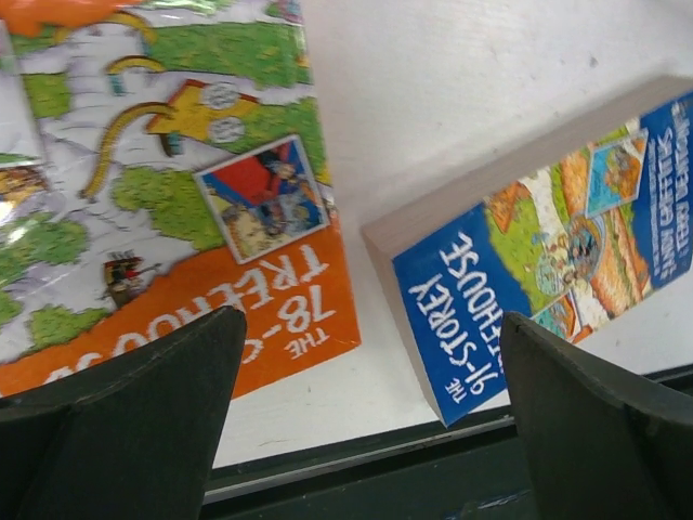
Range to the point at column 131, row 193? 160 millimeters
Range to the point at column 301, row 484? 282 millimeters
Range to the point at column 269, row 302? 194 millimeters
Range to the point at column 328, row 124? 198 millimeters
Range to the point at column 220, row 494? 264 millimeters
Range to the point at column 94, row 386? 87 millimeters
